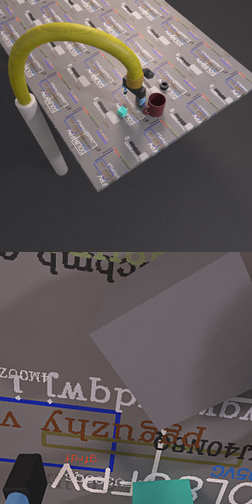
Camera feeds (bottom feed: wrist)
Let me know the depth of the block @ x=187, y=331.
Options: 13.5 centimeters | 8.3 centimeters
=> 8.3 centimeters
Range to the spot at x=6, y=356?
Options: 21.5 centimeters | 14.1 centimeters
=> 14.1 centimeters
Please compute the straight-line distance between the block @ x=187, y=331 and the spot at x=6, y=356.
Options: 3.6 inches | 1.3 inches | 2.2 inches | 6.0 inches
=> 3.6 inches
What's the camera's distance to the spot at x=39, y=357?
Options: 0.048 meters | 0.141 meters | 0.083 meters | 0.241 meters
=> 0.141 meters
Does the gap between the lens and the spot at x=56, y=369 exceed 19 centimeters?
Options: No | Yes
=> No
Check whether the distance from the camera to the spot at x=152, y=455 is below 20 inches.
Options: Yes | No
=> Yes
